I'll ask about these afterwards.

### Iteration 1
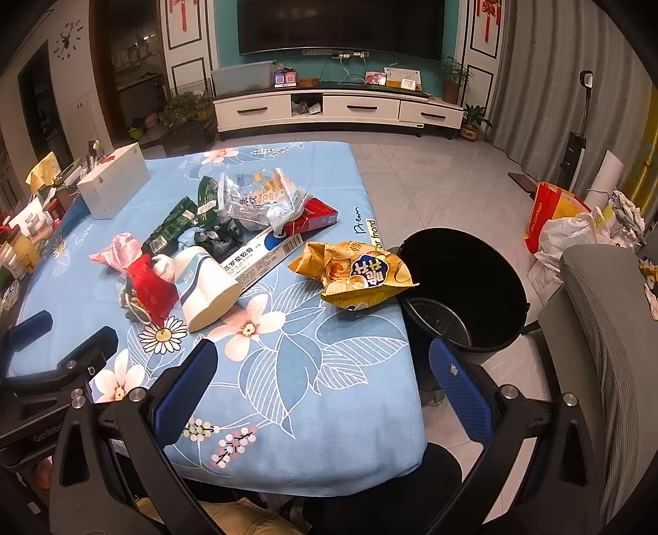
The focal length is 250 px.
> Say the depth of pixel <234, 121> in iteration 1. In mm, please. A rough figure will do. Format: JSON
{"value_mm": 1653}

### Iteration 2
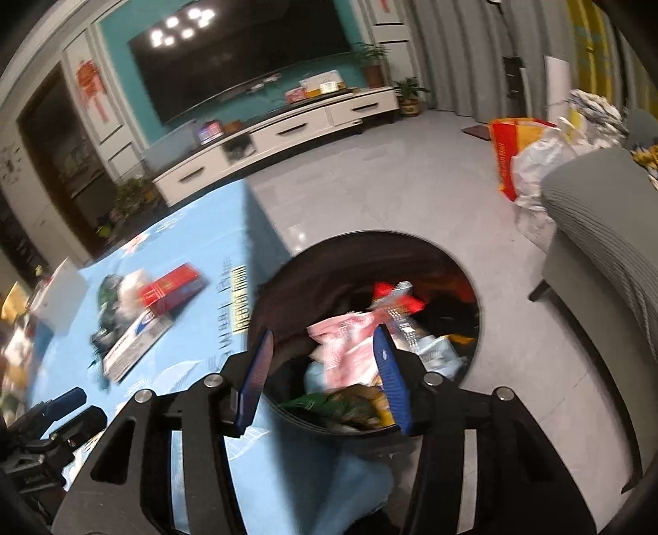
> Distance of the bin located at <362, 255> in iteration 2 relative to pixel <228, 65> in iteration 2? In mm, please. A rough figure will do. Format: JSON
{"value_mm": 2062}
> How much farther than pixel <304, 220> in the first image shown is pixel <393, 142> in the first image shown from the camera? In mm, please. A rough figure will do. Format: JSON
{"value_mm": 1370}
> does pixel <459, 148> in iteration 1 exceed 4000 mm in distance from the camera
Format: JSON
{"value": false}
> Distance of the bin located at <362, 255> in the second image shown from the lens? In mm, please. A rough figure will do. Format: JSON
{"value_mm": 315}
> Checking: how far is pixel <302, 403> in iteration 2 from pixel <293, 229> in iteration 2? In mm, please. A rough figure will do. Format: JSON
{"value_mm": 979}
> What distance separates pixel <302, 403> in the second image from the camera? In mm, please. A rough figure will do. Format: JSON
{"value_mm": 212}
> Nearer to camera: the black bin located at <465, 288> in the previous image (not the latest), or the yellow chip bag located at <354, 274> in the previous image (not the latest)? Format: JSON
{"value": "yellow chip bag"}
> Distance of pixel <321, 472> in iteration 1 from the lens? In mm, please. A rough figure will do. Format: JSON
{"value_mm": 181}
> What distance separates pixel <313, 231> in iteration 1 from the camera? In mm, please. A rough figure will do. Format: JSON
{"value_mm": 392}
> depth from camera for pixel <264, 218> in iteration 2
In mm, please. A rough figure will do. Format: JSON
{"value_mm": 578}
